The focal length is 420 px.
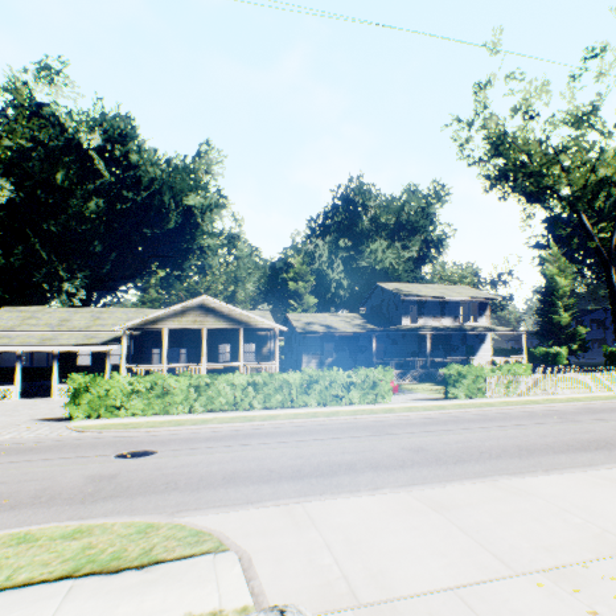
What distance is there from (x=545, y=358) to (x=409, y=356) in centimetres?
2913

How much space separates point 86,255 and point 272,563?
198 ft

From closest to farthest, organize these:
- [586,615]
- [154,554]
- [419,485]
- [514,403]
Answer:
[586,615] < [154,554] < [419,485] < [514,403]

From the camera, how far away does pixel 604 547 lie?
5717 mm

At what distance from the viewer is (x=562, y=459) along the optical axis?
10.3 m

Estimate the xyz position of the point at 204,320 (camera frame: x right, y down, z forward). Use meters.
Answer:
(-7.08, 0.90, 29.89)

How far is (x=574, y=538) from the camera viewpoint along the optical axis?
6.01 m

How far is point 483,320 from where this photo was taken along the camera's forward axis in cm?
4323

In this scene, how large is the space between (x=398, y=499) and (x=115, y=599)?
4912 millimetres

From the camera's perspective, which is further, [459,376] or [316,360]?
[316,360]

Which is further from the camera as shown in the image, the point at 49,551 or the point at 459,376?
the point at 459,376

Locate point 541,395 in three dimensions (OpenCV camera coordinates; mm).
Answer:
(13427, 5069, 23323)

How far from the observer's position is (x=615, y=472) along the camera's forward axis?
9.02 m

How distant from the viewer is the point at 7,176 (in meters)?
52.4

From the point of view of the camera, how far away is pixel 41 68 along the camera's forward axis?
171ft

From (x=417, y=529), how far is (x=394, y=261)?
51.9 metres

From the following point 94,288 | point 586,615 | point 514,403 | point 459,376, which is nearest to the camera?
point 586,615

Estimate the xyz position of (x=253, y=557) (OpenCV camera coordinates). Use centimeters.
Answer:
(-73, 342, 586)

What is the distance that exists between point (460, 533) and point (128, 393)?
16473 millimetres

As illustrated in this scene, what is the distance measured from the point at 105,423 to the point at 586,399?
22845 millimetres

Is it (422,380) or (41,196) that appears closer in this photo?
(422,380)

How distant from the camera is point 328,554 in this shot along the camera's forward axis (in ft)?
19.2

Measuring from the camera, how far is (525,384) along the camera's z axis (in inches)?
952
